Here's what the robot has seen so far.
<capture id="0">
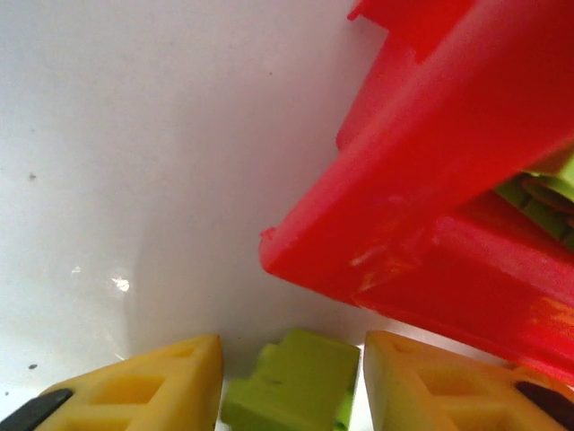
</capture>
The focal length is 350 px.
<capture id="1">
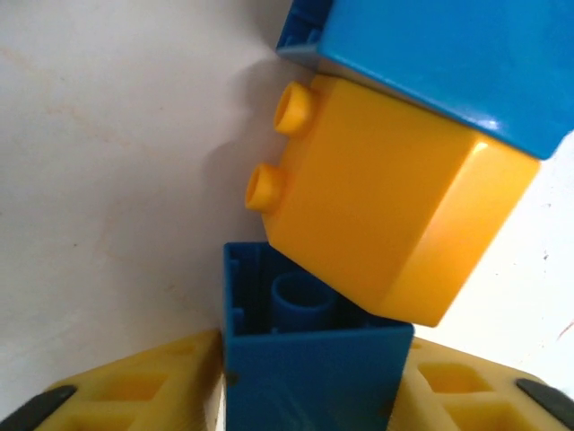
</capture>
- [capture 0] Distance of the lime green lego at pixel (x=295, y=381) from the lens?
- 7.5 centimeters.
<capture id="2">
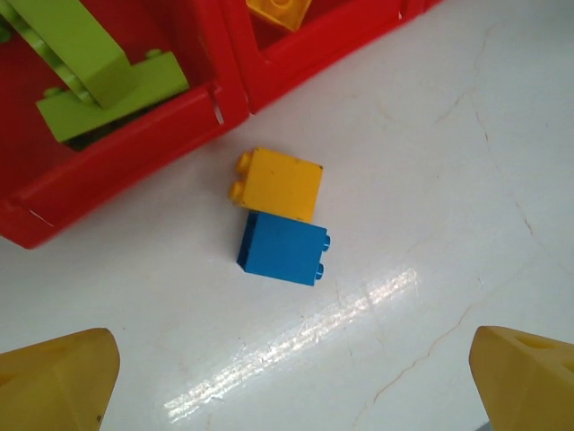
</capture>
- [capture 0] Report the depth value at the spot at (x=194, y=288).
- 8.7 centimeters.
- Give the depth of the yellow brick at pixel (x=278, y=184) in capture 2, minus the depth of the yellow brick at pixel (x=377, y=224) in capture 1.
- 12.8 centimeters.
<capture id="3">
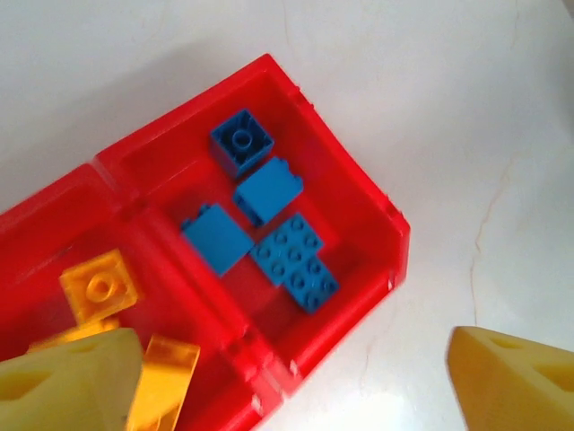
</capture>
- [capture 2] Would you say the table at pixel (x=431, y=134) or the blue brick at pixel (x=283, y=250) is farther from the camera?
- The table.
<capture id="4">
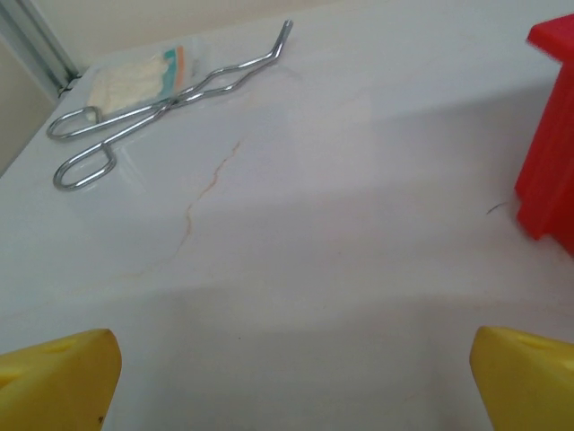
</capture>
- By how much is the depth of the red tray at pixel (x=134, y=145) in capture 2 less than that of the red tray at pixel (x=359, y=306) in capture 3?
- 8.4 centimeters.
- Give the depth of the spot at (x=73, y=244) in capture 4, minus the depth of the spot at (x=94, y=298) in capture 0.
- 13.0 centimeters.
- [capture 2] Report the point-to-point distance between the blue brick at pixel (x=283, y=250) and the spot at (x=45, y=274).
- 12.4 centimeters.
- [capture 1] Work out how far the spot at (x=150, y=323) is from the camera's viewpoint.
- 8.5 centimeters.
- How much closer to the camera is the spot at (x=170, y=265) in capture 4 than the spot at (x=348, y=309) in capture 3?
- 4.8 centimeters.
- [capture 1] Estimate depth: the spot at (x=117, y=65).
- 6.2 centimeters.
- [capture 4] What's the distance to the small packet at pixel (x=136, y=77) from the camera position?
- 33.7 centimeters.
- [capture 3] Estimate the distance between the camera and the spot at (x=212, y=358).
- 24.9 centimeters.
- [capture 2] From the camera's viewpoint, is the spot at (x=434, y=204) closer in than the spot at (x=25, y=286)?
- No.
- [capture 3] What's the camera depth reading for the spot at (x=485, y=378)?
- 7.7 centimeters.
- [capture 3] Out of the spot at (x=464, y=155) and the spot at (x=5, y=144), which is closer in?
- The spot at (x=5, y=144).
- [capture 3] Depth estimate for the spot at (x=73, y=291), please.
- 19.9 centimeters.
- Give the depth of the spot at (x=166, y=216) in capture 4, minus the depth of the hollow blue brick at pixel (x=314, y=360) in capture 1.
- 15.5 centimeters.
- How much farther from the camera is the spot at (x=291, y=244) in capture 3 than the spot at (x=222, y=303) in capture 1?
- 16.9 centimeters.
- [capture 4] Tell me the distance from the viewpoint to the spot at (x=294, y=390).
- 13.4 centimeters.
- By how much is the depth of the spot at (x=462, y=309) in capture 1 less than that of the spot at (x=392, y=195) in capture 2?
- 13.1 centimeters.
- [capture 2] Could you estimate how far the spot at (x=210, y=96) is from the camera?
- 16.0 centimeters.
